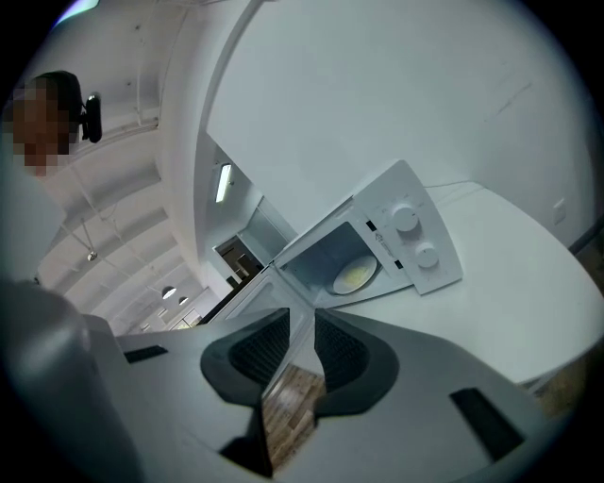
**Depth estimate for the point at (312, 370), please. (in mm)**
It's roughly 296 mm from the lens.

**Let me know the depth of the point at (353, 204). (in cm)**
It's 25.5 cm away.

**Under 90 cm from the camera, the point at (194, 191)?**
no

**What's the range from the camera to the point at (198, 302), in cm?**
Roughly 466.2 cm from the viewpoint.

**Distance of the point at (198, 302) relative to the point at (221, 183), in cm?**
466.1 cm or so.

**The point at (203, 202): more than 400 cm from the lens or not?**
no

